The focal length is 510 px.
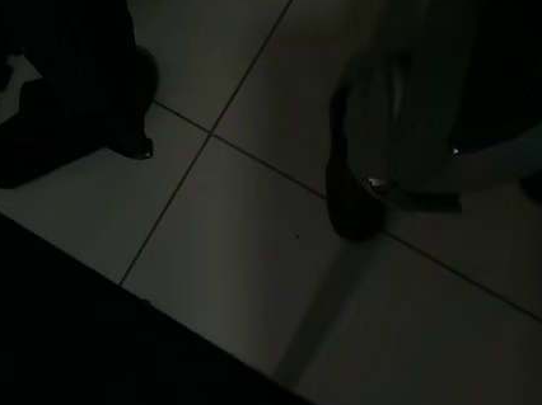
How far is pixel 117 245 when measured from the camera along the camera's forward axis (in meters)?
0.639

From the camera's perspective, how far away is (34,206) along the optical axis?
0.655 meters

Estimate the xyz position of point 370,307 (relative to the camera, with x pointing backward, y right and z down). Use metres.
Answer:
(-0.603, 0.119, 0.126)

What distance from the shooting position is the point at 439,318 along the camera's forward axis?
595 millimetres

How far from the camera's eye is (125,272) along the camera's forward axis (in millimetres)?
634

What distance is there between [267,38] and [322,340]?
15.16 inches

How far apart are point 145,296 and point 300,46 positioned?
0.372 metres

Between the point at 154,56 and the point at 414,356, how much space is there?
500 millimetres

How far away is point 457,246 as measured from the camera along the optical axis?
1.974 ft

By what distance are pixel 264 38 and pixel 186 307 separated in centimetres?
35.6

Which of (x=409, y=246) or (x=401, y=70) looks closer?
(x=401, y=70)

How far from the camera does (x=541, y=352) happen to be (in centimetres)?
58.3

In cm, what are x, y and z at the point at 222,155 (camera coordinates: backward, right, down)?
(-63.7, -6.2, -6.0)

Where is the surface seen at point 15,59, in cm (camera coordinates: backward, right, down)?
(-68.9, -35.5, -20.0)

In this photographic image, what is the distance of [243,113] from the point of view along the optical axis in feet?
2.104

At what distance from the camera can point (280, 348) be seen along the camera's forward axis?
60.9 centimetres

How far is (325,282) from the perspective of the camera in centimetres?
61.1

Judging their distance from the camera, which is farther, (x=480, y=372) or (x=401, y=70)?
(x=480, y=372)

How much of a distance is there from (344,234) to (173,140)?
9.70 inches

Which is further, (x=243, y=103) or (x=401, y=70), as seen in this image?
(x=243, y=103)

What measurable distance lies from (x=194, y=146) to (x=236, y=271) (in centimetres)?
16.7
